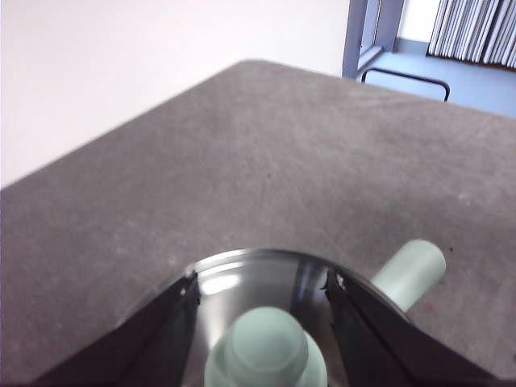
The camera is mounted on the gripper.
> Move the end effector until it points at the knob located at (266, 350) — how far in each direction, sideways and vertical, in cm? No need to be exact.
0 to the left, then 3 down
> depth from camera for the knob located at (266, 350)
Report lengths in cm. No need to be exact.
13
